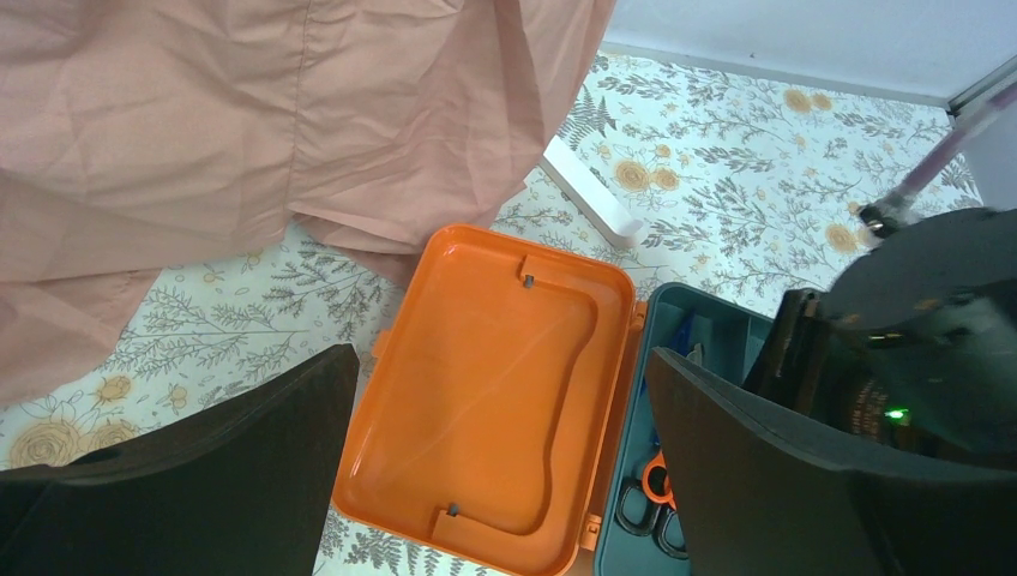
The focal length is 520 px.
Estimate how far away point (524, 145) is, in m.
0.381
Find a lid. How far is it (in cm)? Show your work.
Position in the image: (475, 437)
Edge pixels: (377, 367), (603, 430)
Size in pixels = sqrt((603 - 377)^2 + (430 - 367)^2) = 235 px
Physical size ≈ 15.7 cm
Depth = focal length * physical size / size in pixels = 520 * 15.7 / 235 = 34.7 cm
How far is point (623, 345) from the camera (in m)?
0.353
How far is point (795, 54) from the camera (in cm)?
68.0
